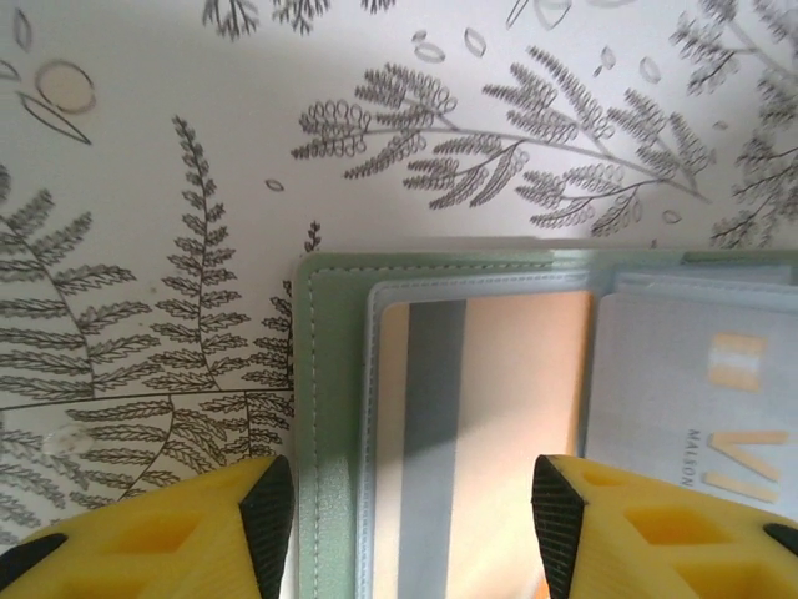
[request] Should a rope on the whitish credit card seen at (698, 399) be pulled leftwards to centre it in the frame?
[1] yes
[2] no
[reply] 1
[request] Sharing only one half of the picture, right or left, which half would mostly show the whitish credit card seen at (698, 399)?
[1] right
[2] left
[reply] 1
